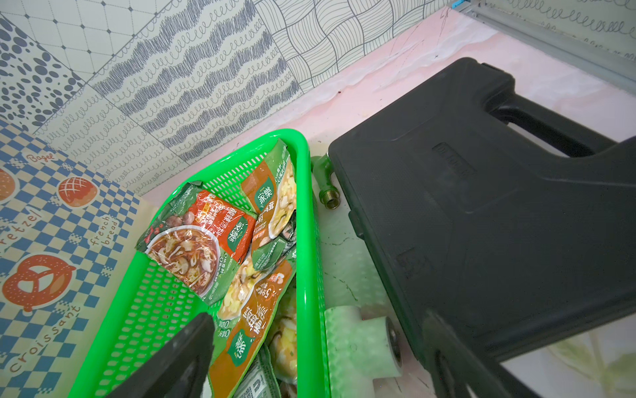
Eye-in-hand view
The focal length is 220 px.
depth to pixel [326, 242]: 11.1 in.
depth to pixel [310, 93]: 20.5 in.
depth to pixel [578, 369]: 5.6 in.
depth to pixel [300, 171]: 8.8 in.
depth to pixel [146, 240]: 11.7 in.
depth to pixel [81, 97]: 20.7 in.
